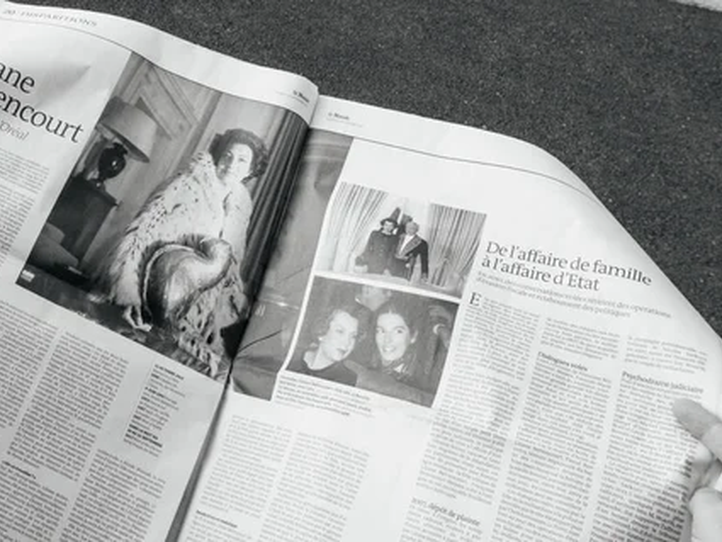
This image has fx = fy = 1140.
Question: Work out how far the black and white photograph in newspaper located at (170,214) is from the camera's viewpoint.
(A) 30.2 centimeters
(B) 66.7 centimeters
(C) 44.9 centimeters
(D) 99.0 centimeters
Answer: (D)

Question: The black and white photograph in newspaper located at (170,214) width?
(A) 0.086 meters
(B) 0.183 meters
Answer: (B)

